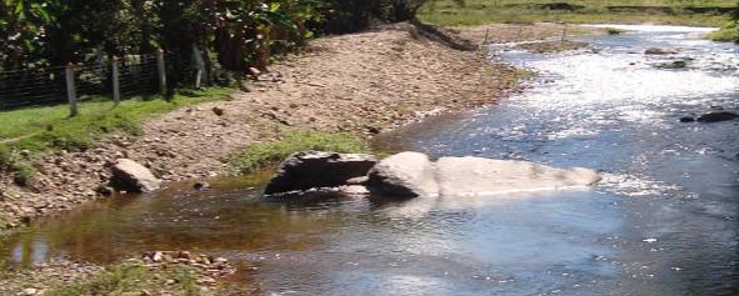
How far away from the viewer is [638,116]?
83.2 ft

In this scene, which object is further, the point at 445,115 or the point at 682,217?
the point at 445,115

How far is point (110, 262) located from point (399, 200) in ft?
17.0

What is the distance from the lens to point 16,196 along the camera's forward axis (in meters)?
16.4

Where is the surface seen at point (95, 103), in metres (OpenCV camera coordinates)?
(-5.96, -0.99, 22.40)

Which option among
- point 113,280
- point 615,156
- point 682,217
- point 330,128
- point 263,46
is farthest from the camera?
point 263,46

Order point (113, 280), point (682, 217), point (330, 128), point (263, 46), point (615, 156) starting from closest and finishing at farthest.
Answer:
point (113, 280), point (682, 217), point (615, 156), point (330, 128), point (263, 46)

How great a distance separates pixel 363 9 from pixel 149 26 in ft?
74.6

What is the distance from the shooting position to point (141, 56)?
24791 mm

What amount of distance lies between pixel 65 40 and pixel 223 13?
156 inches

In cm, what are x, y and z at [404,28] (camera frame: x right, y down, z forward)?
(153, -522, 4328)

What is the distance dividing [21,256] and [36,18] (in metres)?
12.6

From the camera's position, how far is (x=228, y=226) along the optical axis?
15.5 meters

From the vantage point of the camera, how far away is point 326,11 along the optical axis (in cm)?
4314

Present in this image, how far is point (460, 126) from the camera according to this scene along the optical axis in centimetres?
2509

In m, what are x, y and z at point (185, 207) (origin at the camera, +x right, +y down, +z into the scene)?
(-3.01, 0.98, 16.76)

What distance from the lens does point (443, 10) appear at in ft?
234

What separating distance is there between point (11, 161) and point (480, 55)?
28.7m

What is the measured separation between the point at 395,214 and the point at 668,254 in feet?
15.0

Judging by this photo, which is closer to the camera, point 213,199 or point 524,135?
point 213,199

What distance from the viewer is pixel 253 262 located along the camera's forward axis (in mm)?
13460

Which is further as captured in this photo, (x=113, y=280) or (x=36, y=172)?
(x=36, y=172)

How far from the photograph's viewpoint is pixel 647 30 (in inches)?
2242
